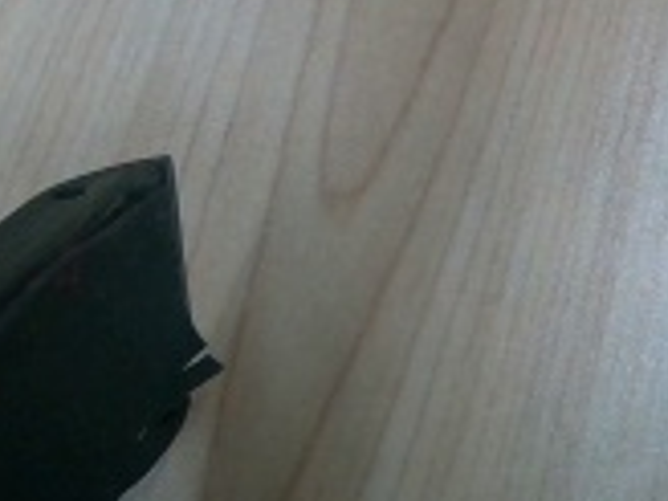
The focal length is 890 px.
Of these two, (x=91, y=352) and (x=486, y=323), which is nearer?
(x=91, y=352)

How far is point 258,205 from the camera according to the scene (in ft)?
0.371

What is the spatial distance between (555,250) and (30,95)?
2.74 inches

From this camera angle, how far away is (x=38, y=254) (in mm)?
74

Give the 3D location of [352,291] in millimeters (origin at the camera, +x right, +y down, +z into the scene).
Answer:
(3, 5, 109)

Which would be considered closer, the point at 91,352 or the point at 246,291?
the point at 91,352

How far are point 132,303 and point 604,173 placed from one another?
58mm

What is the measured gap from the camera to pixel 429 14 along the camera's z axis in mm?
116

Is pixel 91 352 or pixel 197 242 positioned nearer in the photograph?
pixel 91 352

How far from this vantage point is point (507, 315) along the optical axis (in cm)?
10.5

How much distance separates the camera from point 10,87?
0.122 m

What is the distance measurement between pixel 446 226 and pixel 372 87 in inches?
0.83

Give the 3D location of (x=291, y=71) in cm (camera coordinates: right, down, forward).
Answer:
(-0.5, -2.3, 11.7)

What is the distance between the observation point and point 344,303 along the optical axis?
0.109 meters

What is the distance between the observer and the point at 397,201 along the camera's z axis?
0.363 feet

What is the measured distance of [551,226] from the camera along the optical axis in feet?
0.352

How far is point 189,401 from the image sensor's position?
0.108 metres

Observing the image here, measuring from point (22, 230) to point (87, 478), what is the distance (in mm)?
21

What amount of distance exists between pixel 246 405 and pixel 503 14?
59 mm

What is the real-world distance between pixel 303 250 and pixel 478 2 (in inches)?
1.59

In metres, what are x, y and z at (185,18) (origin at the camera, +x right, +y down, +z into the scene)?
(-0.019, -0.031, 0.121)
